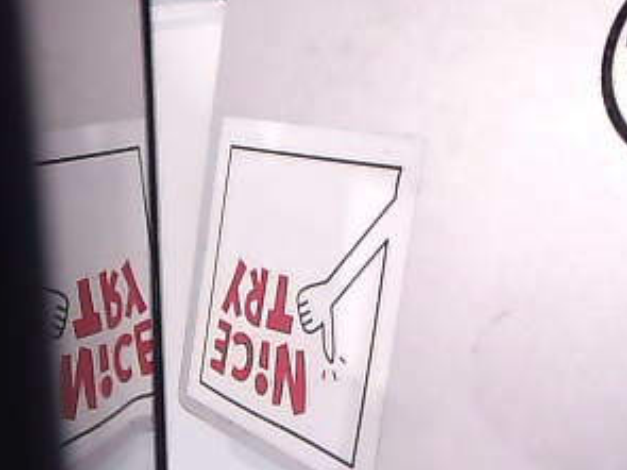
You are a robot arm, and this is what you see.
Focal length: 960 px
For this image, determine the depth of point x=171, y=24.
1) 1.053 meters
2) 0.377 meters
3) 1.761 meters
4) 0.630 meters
2)
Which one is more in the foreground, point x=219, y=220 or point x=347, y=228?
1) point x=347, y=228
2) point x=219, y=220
1)
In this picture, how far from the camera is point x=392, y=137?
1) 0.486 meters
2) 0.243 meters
2)
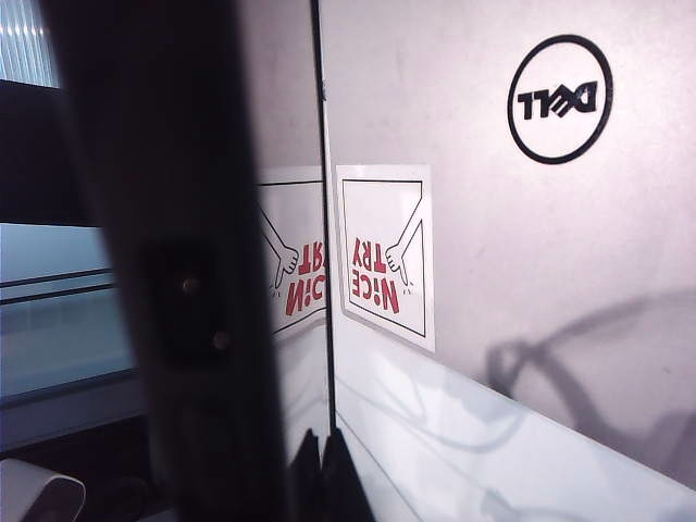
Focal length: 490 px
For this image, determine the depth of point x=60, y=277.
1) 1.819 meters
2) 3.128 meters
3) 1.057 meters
2)
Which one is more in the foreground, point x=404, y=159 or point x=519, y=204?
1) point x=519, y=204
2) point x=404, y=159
1)
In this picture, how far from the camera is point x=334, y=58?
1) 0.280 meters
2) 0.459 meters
1)
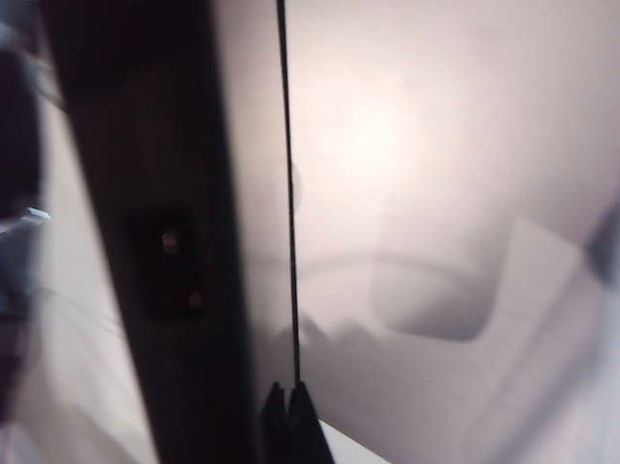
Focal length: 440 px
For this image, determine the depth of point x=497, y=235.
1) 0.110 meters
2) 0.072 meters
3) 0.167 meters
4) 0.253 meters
3)
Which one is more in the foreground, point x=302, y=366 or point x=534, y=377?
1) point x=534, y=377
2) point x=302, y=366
1)
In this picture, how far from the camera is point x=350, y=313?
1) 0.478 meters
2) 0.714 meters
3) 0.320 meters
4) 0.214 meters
4)
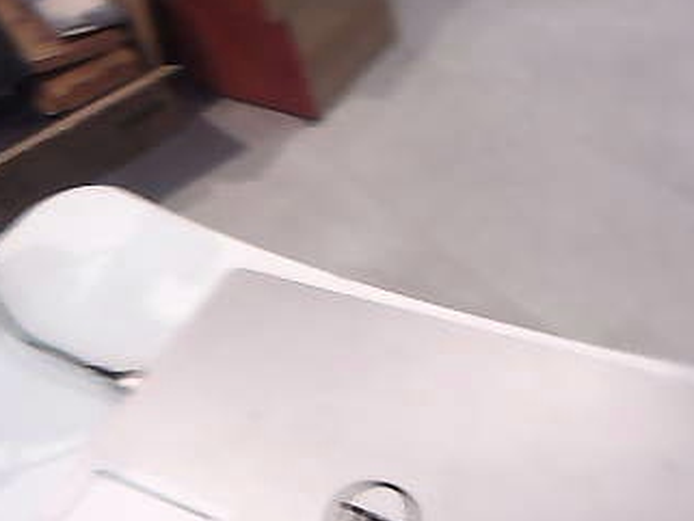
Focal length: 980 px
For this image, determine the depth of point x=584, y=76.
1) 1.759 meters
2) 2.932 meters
1)
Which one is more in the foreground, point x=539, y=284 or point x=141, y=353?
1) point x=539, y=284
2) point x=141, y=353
2)
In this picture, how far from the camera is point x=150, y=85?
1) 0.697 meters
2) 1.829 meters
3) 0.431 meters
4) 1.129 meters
2)
